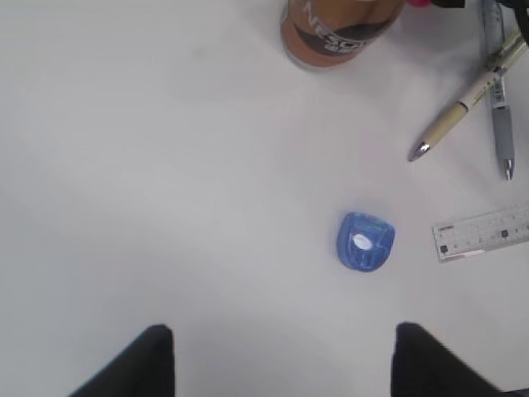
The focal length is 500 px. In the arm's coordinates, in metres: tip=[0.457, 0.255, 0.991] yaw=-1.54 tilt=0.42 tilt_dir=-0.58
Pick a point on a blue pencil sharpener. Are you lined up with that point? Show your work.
Blue pencil sharpener: at (364, 244)
Spot straight below the gripper: (197, 265)
Gap right in the picture ≈ 0.114 m
Gap up in the picture ≈ 0.015 m
Picture right, in the arm's axes = (cos(yaw), sin(yaw)) = (cos(-1.54), sin(-1.54)) = (0.031, -1.000)
Picture up, in the arm's axes = (-sin(yaw), cos(yaw)) = (1.000, 0.031)
Move = gap right · picture right + gap up · picture up = 0.114 · (0.031, -1.000) + 0.015 · (1.000, 0.031) = (0.019, -0.114) m
New position = tip + move = (0.457, 0.255) + (0.019, -0.114) = (0.476, 0.141) m
Length of the move = √(0.019² + (-0.114)²) = 0.116 m
Lined up (within 0.02 m)? 0.116 ≥ 0.02, so no
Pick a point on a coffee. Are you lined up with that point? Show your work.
Coffee: at (326, 33)
Spot straight below the gripper: (197, 265)
Gap right in the picture ≈ 0.068 m
Gap up in the picture ≈ 0.141 m
Picture right, in the arm's axes = (cos(yaw), sin(yaw)) = (cos(-1.54), sin(-1.54)) = (0.031, -1.000)
Picture up, in the arm's axes = (-sin(yaw), cos(yaw)) = (1.000, 0.031)
Move = gap right · picture right + gap up · picture up = 0.068 · (0.031, -1.000) + 0.141 · (1.000, 0.031) = (0.143, -0.064) m
New position = tip + move = (0.457, 0.255) + (0.143, -0.064) = (0.600, 0.191) m
Length of the move = √(0.143² + (-0.064)²) = 0.157 m
Lined up (within 0.02 m)? 0.157 ≥ 0.02, so no
